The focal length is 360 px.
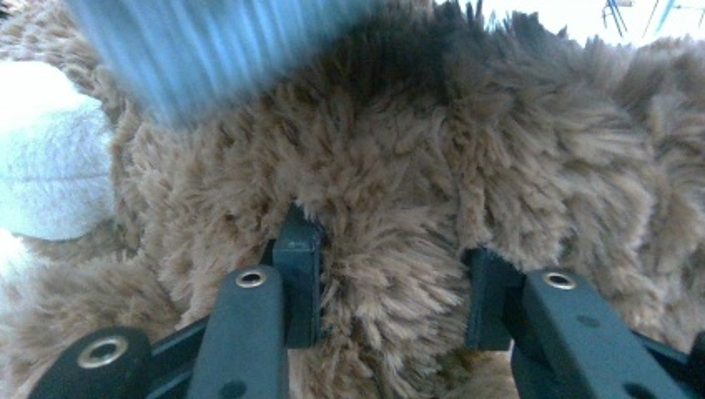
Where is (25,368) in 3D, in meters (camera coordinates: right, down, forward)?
(-0.102, 0.053, 0.113)

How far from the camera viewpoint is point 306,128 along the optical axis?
0.107 m

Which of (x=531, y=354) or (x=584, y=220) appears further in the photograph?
(x=584, y=220)

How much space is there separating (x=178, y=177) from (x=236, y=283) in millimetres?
57

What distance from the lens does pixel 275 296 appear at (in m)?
0.066

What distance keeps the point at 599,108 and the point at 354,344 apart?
0.261ft

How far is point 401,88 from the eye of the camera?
95 mm

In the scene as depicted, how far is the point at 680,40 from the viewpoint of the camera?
81mm

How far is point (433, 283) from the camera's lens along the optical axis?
82mm

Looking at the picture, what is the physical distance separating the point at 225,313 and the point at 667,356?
0.247 ft

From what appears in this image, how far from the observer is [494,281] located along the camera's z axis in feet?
0.255

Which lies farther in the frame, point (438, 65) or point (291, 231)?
point (438, 65)

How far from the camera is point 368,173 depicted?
95mm

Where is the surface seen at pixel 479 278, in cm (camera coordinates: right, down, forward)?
(2.8, 1.7, 7.8)

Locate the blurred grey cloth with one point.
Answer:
(216,50)

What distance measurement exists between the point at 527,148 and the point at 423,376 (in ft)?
0.217

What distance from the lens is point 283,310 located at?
6.5 centimetres
